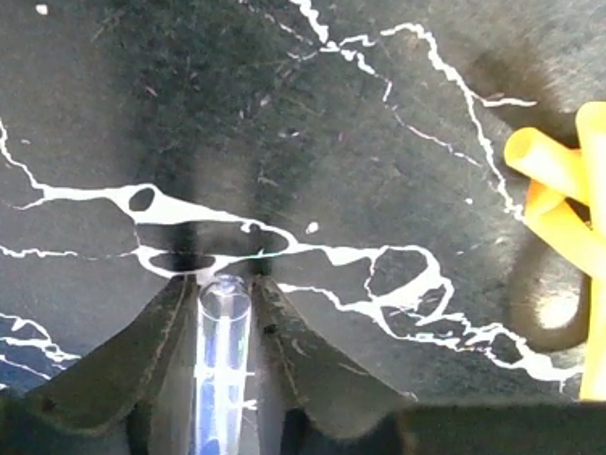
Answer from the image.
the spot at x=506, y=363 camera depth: 0.182 m
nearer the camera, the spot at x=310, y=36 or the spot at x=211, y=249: the spot at x=310, y=36
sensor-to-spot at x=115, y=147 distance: 0.120 m
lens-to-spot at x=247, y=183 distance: 0.130 m
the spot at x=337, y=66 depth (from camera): 0.114 m
